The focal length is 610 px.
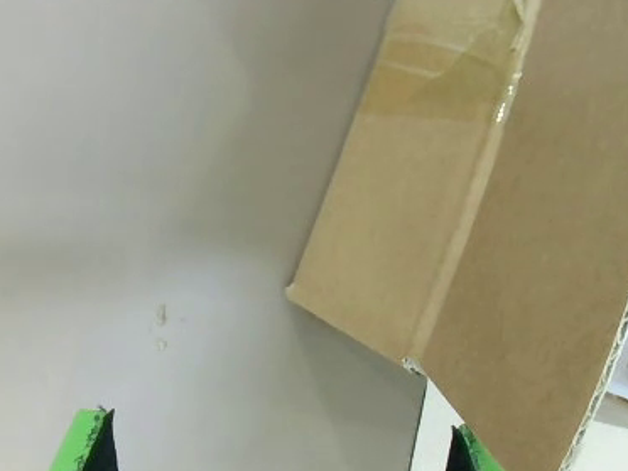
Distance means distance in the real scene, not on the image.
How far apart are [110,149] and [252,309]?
0.103 metres

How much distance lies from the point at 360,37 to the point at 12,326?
214mm

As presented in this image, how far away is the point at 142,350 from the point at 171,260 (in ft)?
0.145

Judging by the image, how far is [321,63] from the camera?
28.9 centimetres

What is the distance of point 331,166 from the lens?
0.301m

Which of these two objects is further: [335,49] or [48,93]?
[335,49]

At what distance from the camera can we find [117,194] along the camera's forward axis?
0.254 metres

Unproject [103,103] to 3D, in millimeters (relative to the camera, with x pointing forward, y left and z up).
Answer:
(244, 87, 57)

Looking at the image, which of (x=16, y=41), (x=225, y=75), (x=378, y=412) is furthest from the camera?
(x=378, y=412)

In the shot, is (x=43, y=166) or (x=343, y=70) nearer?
(x=43, y=166)

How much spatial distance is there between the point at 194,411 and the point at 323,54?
0.185 meters

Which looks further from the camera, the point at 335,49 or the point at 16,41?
the point at 335,49

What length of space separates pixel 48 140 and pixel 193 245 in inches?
3.17

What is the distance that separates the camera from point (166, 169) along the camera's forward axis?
26.2 cm

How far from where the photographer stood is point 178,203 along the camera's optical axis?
268 millimetres

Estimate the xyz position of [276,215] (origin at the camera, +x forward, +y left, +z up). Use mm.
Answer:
(292, 18, 10)

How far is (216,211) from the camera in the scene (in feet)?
0.909

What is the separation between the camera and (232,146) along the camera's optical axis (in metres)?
0.275

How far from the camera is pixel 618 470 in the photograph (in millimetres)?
507

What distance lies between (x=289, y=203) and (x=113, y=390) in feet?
0.400

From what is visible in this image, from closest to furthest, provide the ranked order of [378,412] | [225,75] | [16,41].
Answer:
1. [16,41]
2. [225,75]
3. [378,412]

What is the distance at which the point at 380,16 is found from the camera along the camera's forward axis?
299 mm

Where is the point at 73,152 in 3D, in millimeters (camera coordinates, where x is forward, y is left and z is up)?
(242, 100, 36)
